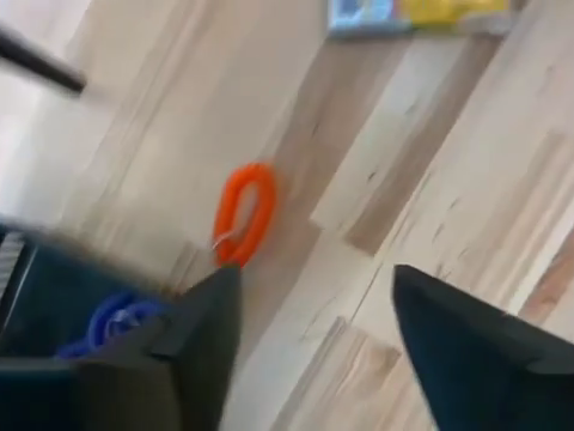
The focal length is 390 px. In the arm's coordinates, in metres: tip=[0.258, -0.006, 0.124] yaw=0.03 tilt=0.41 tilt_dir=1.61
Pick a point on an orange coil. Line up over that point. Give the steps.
Orange coil: pixel (245, 213)
Where the gripper would land: (300, 262)
Gap right in the image ≈ -0.032 m
Gap up in the image ≈ 0.029 m
Image right, in the arm's axes = (cos(yaw), sin(yaw)) = (cos(0.03), sin(0.03)) = (1.000, 0.030)
Image up, in the arm's axes = (-sin(yaw), cos(yaw)) = (-0.030, 1.000)
Move = gap right × image right + gap up × image up = -0.032 × (1.000, 0.030) + 0.029 × (-0.030, 1.000) = (-0.033, 0.028) m
New position = tip + move = (0.258, -0.006) + (-0.033, 0.028) = (0.225, 0.022) m
Distance to move = √((-0.033)² + 0.028²) = 0.043 m
Lined up before the move (within 0.02 m)? 0.043 ≥ 0.02, so no
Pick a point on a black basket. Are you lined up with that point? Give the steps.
Black basket: pixel (5, 301)
Where the gripper would land: (300, 262)
Gap right in the image ≈ -0.182 m
Gap up in the image ≈ -0.024 m
Image right, in the arm's axes = (cos(yaw), sin(yaw)) = (cos(0.03), sin(0.03)) = (1.000, 0.030)
Image up, in the arm's axes = (-sin(yaw), cos(yaw)) = (-0.030, 1.000)
Move = gap right × image right + gap up × image up = -0.182 × (1.000, 0.030) + (-0.024) × (-0.030, 1.000) = (-0.181, -0.029) m
New position = tip + move = (0.258, -0.006) + (-0.181, -0.029) = (0.077, -0.035) m
Distance to move = √((-0.181)² + (-0.029)²) = 0.183 m
Lined up (within 0.02 m)? 0.183 ≥ 0.02, so no
